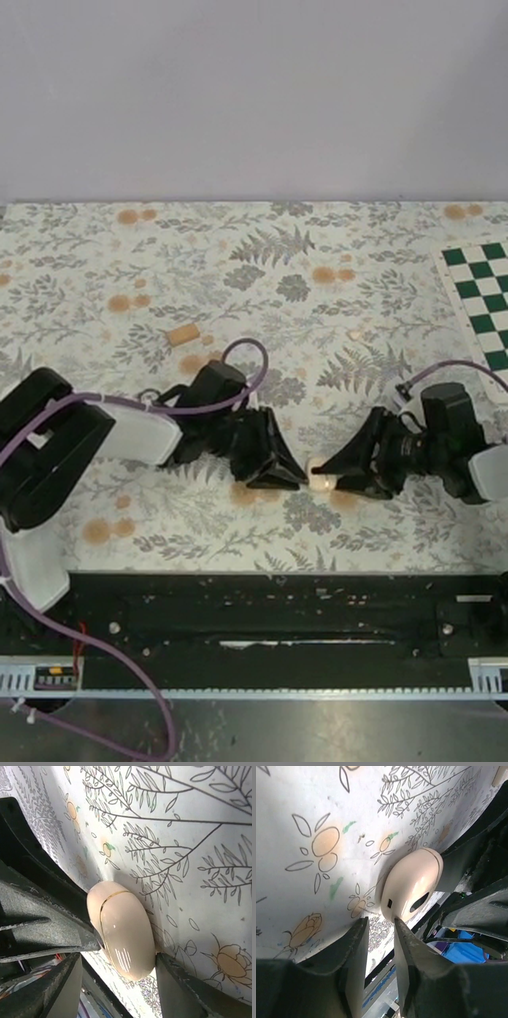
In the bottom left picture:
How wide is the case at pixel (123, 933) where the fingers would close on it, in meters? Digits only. 0.027
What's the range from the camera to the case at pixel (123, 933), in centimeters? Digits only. 13.7
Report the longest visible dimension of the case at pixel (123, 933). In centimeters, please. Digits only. 5.6
